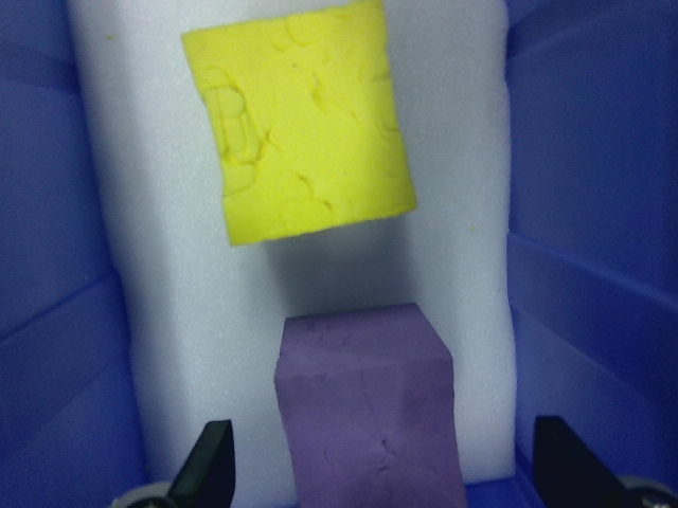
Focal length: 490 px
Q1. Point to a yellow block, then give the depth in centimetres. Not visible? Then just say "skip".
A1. <308, 131>, 14.3 cm

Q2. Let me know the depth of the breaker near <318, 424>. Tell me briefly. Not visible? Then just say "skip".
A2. skip

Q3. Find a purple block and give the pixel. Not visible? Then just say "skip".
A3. <366, 406>

